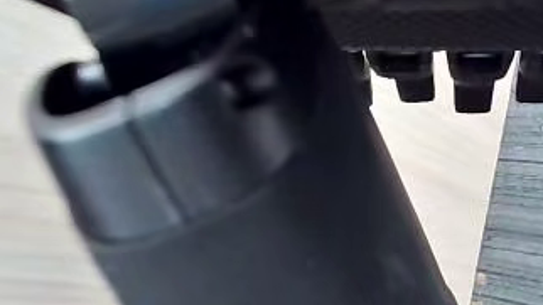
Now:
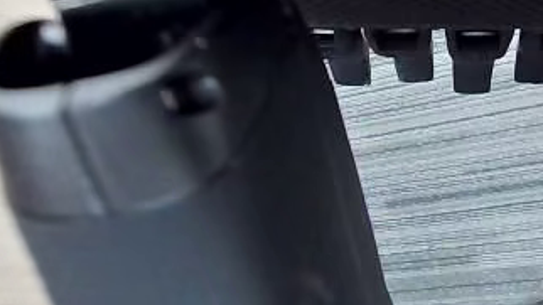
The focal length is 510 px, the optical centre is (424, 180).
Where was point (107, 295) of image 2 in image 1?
moved
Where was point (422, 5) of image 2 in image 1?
on the gripper
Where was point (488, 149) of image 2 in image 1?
out of view
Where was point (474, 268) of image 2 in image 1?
out of view
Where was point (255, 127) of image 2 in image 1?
on the gripper
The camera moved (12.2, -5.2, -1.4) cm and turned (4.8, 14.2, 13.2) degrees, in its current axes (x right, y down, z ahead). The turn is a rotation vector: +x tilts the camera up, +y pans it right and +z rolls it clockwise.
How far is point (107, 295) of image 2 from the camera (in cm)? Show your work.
Same point in image 1: it moved, so can't triangulate
Estimated depth: about 5.1 cm
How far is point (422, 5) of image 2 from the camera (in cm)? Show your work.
Same point in image 1: it moves with the camera, so can't triangulate
Estimated depth: about 6.7 cm
